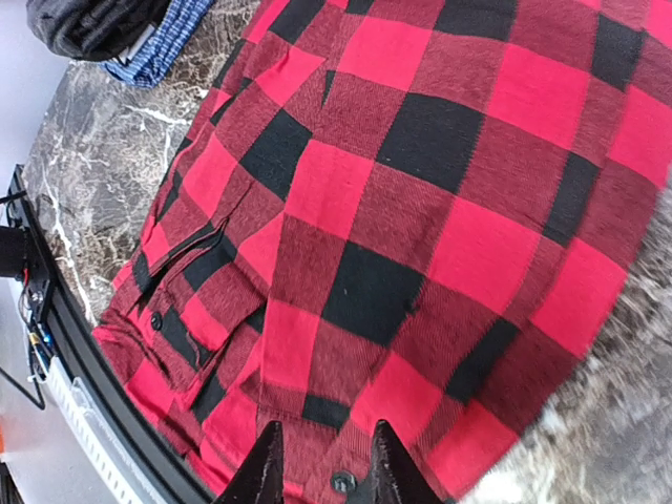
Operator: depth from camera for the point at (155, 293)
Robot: 8.1 inches
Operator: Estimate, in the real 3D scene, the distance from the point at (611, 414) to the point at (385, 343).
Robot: 4.4 inches
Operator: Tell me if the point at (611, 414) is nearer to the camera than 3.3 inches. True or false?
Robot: False
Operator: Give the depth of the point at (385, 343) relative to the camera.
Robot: 5.7 inches
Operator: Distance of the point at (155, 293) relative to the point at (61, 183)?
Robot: 9.9 inches
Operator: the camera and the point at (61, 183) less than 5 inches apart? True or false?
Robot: False
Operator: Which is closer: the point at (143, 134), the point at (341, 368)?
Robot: The point at (341, 368)
